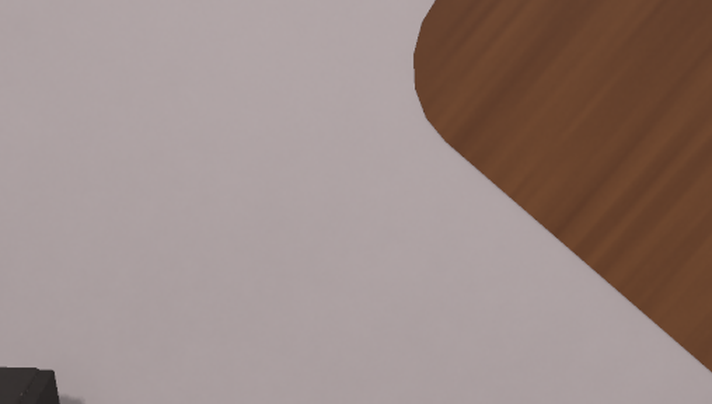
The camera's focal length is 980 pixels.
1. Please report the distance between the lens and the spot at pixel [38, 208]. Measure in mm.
About 146mm.
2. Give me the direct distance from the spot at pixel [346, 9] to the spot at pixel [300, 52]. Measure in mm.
About 9mm.
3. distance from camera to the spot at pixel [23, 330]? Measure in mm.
About 151mm.
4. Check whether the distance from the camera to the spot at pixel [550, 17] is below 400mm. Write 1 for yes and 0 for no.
1
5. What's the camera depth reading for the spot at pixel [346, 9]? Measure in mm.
About 147mm.
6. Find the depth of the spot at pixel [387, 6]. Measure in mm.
About 148mm.
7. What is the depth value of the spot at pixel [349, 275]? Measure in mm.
About 159mm.
